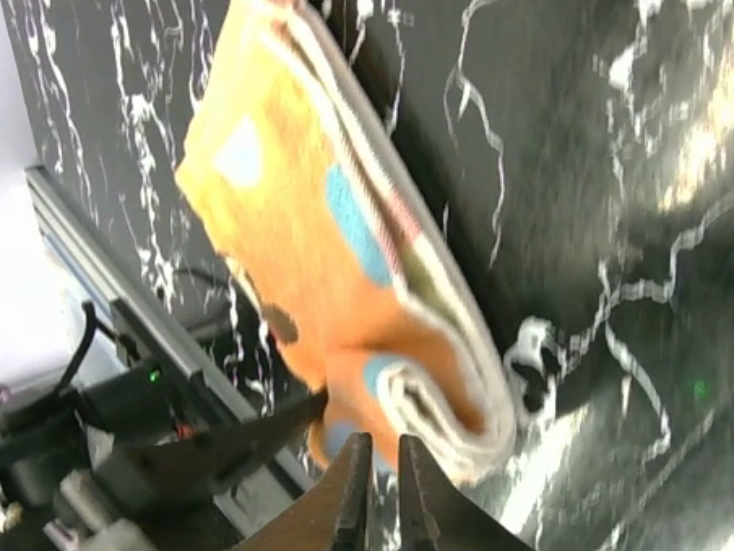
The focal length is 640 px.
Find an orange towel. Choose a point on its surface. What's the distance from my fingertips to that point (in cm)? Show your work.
Where the fingertips would meet: pixel (383, 444), depth ~ 14.9 cm
Orange towel: pixel (293, 176), depth ~ 25.8 cm
Forward = object depth - fingertip depth = 25.8 - 14.9 = 10.9 cm
Right of the fingertips ~ -3.8 cm
Down from the fingertips ~ -9.4 cm
Straight-line distance = sqrt(forward**2 + right**2 + down**2) = sqrt(10.9**2 + (-3.8)**2 + (-9.4)**2) = 14.9 cm
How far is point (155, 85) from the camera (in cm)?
34.8
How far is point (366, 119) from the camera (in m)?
0.22
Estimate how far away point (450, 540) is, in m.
0.09
